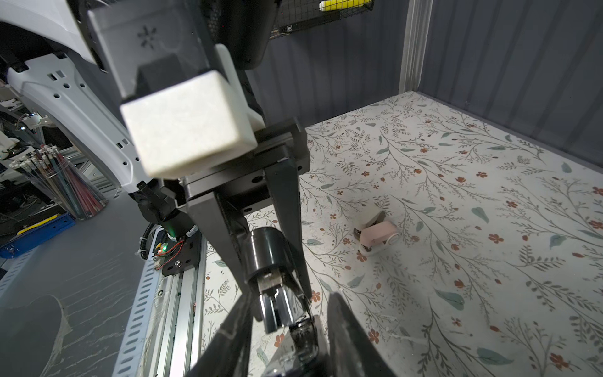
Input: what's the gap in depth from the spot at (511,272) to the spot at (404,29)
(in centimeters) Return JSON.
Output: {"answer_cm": 36.4}
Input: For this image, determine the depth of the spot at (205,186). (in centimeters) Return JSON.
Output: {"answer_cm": 12.6}
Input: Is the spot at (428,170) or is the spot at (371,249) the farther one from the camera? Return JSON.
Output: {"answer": "spot at (428,170)"}
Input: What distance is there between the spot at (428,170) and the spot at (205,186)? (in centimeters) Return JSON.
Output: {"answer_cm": 47.2}
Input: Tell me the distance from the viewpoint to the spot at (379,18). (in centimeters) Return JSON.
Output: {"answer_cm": 62.9}
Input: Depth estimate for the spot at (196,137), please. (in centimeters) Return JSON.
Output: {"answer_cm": 5.9}
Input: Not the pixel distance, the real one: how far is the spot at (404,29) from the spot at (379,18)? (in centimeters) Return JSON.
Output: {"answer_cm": 9.9}
